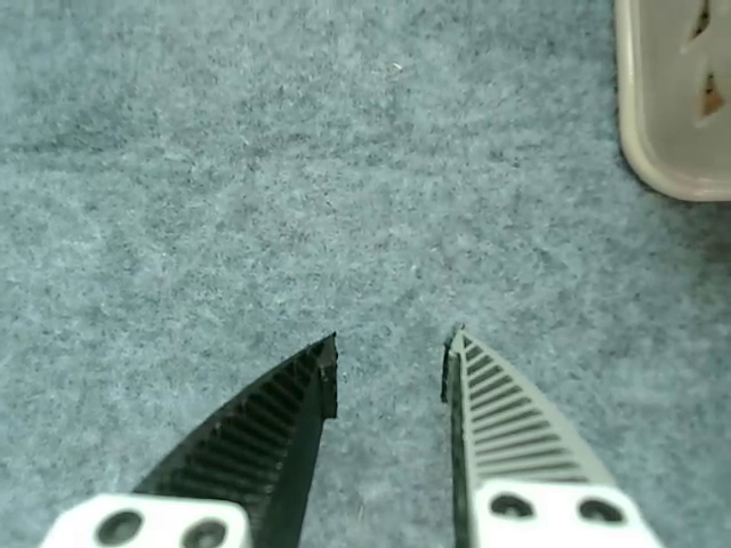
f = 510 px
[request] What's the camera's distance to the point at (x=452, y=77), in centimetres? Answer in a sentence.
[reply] In camera coordinates, the point at (x=452, y=77) has a depth of 14cm.
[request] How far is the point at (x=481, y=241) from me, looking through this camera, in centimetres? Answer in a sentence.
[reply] The depth of the point at (x=481, y=241) is 13cm.
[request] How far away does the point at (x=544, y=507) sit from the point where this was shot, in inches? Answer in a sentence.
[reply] The distance from the camera to the point at (x=544, y=507) is 3in.
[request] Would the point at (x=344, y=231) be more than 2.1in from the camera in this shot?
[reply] yep
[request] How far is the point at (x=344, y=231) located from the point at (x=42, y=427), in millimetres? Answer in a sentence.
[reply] Between the point at (x=344, y=231) and the point at (x=42, y=427), the distance is 97mm.
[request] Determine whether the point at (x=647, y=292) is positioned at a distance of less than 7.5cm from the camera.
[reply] nope
